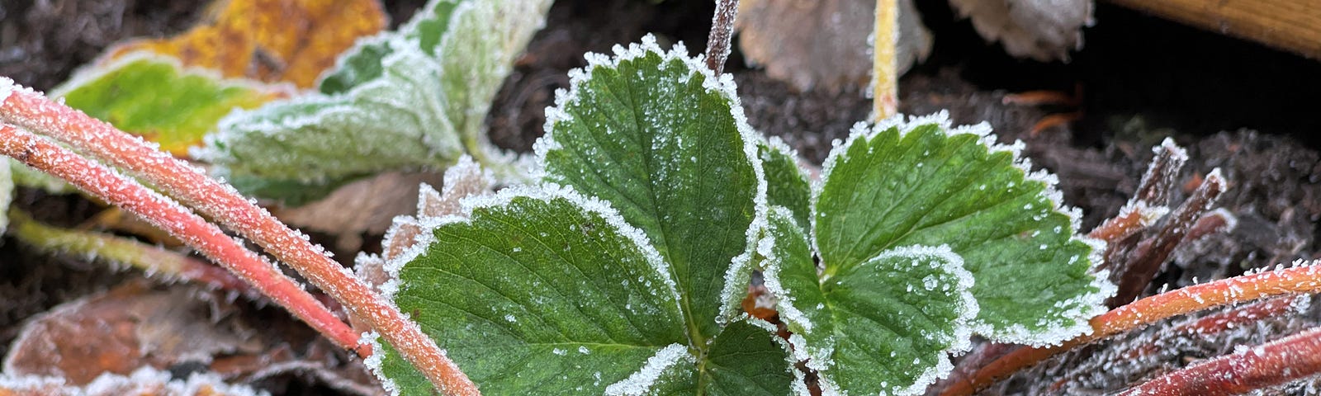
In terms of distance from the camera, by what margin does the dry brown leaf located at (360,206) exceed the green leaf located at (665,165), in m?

0.088 metres

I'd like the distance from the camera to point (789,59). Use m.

0.252 metres

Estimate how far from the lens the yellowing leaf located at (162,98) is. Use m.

0.255 metres

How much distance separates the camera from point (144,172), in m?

0.137 metres

